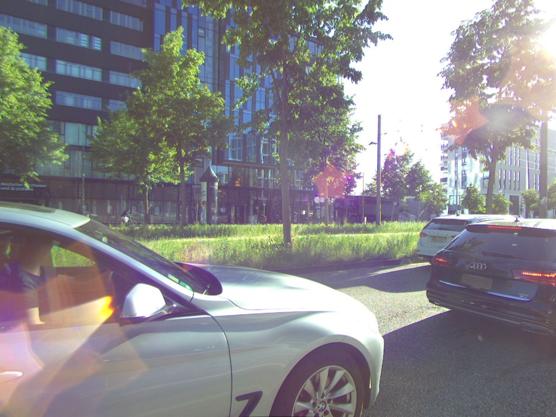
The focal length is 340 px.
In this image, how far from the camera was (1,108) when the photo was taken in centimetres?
2162

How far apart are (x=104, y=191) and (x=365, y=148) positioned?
3065 cm

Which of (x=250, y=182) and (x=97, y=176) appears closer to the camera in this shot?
(x=97, y=176)

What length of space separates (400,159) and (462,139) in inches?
1237

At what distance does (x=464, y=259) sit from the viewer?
449 centimetres

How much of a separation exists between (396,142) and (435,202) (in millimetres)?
10782

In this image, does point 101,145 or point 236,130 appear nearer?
point 236,130

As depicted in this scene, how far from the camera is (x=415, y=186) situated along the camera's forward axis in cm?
2885

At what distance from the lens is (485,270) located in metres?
4.10

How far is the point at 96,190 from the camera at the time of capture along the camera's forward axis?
39.3m

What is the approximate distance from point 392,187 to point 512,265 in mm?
42527

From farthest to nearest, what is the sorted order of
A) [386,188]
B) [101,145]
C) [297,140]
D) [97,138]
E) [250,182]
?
[250,182] → [386,188] → [101,145] → [97,138] → [297,140]

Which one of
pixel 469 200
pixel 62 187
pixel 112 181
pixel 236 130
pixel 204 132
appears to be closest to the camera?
pixel 236 130

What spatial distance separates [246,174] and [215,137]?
29.6 metres

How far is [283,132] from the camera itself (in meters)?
9.07

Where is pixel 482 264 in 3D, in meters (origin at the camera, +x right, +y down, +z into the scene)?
(2.45, 0.65, 4.07)

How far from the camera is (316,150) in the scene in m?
21.5

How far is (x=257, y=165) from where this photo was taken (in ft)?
168

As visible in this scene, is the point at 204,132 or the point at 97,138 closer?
the point at 204,132

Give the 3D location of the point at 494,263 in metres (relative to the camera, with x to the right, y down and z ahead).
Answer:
(2.57, 0.63, 4.04)

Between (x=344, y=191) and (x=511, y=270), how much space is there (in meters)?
36.3

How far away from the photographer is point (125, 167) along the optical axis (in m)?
25.6

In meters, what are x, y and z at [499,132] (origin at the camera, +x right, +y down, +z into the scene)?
(9.68, -3.21, 14.88)
